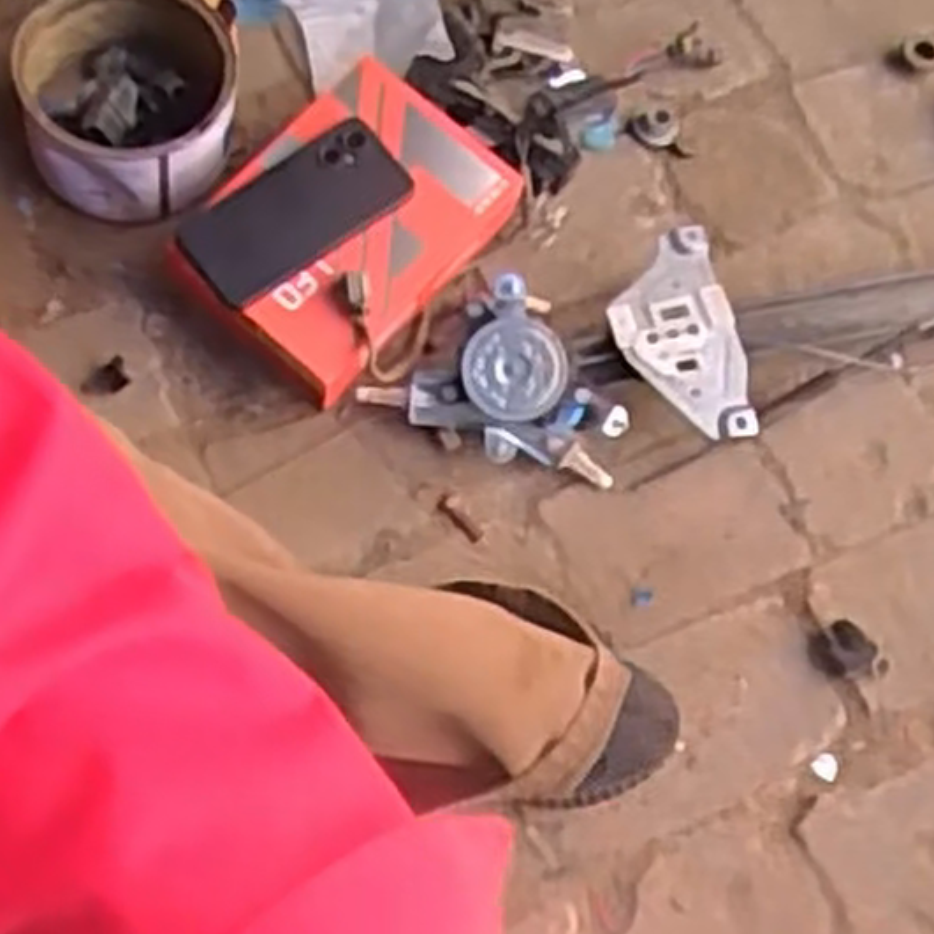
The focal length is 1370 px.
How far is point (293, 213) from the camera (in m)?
0.935
